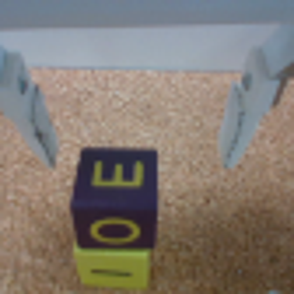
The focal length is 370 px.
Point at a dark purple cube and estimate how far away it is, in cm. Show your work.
Pixel: (117, 194)
Opposite edges: (113, 148), (113, 246)
Size in the image = 246 - 148 = 98 px
Real size: about 4.3 cm
Distance = focal length * real size / size in the image = 370 * 4.3 / 98 = 16.2 cm
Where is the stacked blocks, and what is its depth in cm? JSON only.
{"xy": [117, 218], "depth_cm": 15.1}
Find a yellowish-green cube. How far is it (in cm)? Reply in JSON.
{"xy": [117, 267], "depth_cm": 17.7}
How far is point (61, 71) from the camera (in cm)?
32.9
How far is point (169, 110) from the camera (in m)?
0.297
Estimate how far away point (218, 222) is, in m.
0.223
